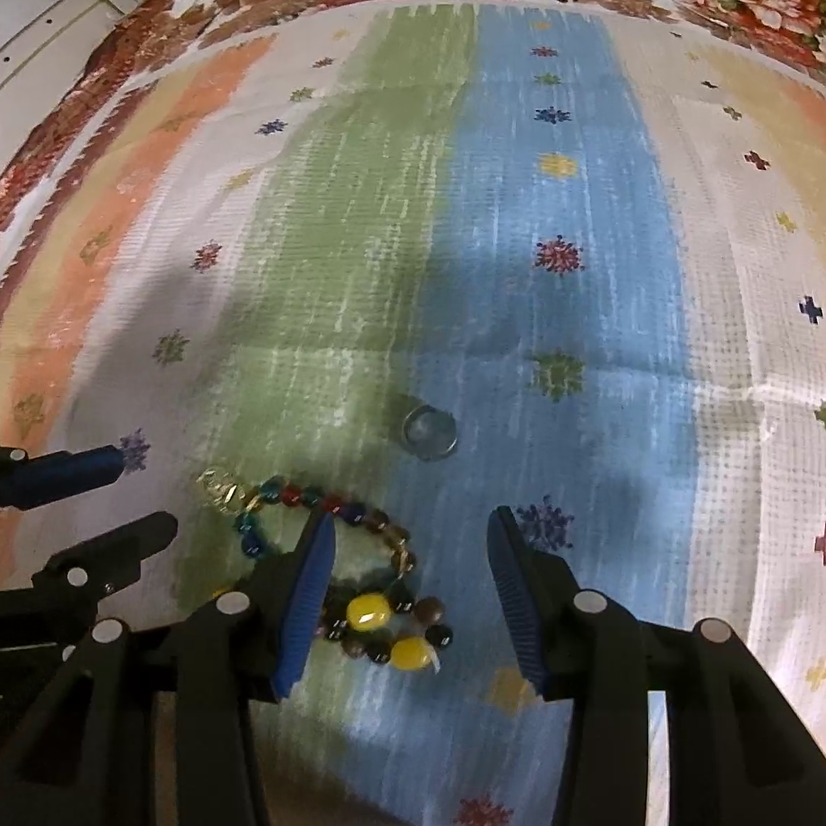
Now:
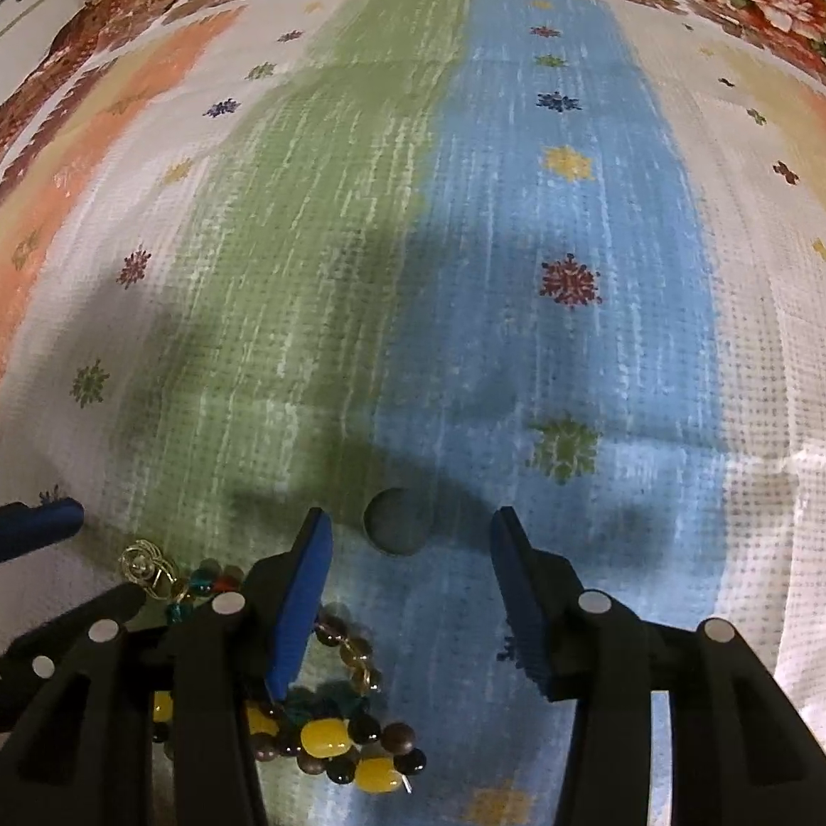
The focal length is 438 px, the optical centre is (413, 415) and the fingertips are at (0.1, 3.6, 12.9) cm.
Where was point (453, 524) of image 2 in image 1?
[473, 435]
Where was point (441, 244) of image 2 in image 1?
[458, 232]
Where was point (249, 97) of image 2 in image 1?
[294, 118]
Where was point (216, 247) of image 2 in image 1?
[279, 239]
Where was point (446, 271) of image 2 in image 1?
[462, 252]
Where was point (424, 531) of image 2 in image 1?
[450, 441]
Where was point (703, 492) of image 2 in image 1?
[674, 410]
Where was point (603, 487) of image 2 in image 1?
[590, 404]
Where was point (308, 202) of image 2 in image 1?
[354, 203]
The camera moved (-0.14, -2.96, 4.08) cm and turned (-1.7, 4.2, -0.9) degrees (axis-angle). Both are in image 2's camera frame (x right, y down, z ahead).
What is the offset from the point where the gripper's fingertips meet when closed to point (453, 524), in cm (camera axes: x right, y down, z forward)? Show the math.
Match in image 1: (473, 435)
Lens distortion: small
Corrected for the turn = (473, 435) rotated by (1.7, -4.2, 0.9) degrees = (440, 423)
Shift in y = 423 - 524 = -101 px
Pixels from centre = 423 - 415 = 8 px
Depth = (focal length × move down - pixels from centre × move ahead) / shift = (438 × (-2.96) - 8 × 4.08) / (-101) = (-1296.48 - 32.64) / (-101) = -1329.12 / (-101) = 13.2 cm
Right of the camera = (x - centre x) × depth / focal length = (453 - 413) × 13.2 / 438 = 1.2 cm
Down from the camera = (y - centre y) × depth / focal length = (524 - 415) × 13.2 / 438 = 3.3 cm
Offset = (right, down, depth) - fingertips = (1.2, 3.3, 13.2) - (0.1, 3.6, 12.9) = (1.1, -0.3, 0.3) cm
Between the fingers? yes
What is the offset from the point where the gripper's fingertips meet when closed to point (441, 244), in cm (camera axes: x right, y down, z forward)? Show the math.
Match in image 1: (458, 232)
Lens distortion: too large to triangulate
Depth by eye ≈ 14.9 cm
Right of the camera ≈ 1.0 cm
Down from the camera ≈ -6.2 cm
Offset = (right, down, depth) - fingertips = (1.0, -6.2, 14.9) - (0.1, 3.6, 12.9) = (0.9, -9.8, 2.0) cm
Between the fingers? no
